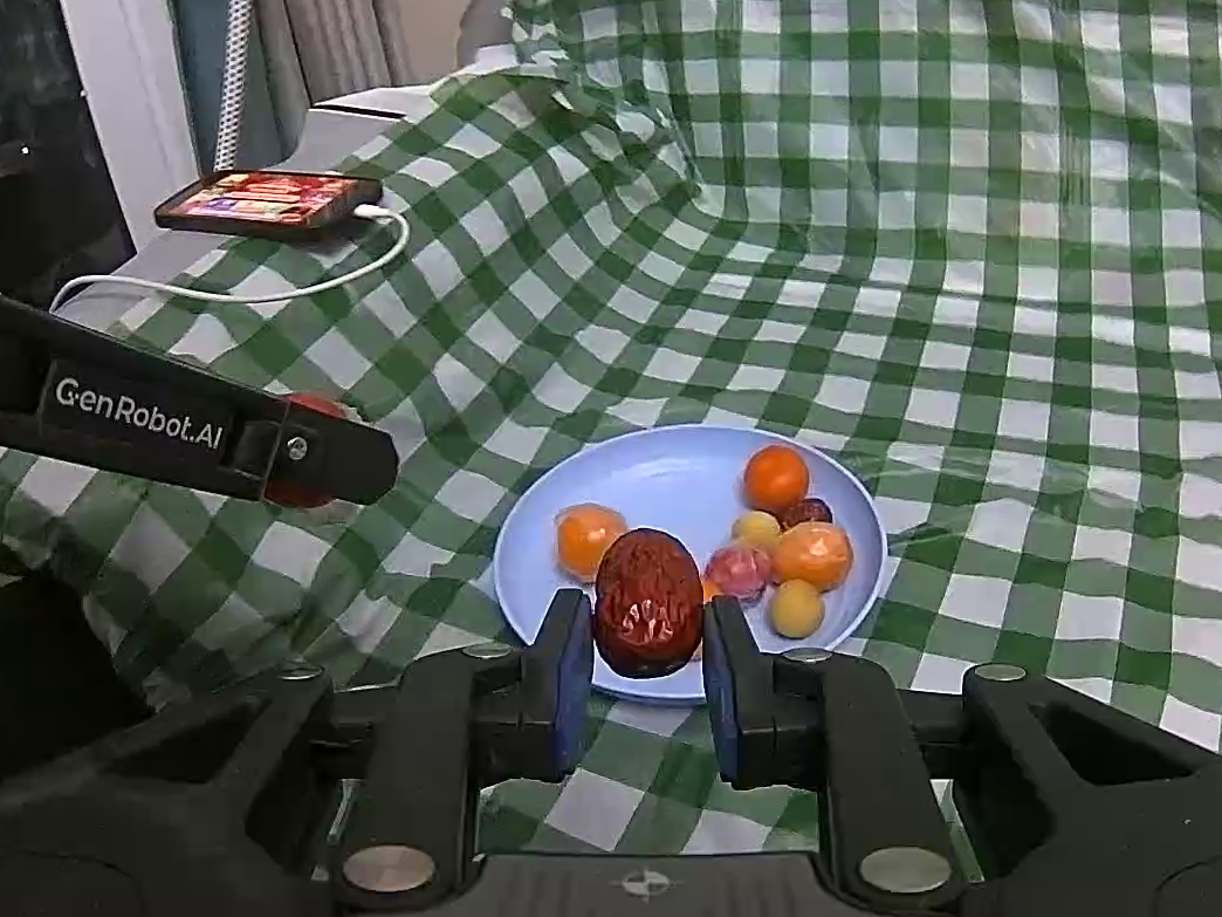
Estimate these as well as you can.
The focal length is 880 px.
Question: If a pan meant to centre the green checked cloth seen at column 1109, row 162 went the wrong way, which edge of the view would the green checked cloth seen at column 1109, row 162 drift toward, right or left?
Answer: right

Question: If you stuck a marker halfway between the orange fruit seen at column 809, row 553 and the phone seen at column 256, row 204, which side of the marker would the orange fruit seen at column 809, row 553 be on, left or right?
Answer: right

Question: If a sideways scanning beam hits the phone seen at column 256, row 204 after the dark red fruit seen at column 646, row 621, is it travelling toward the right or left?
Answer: left

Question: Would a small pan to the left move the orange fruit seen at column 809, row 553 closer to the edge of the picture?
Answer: yes

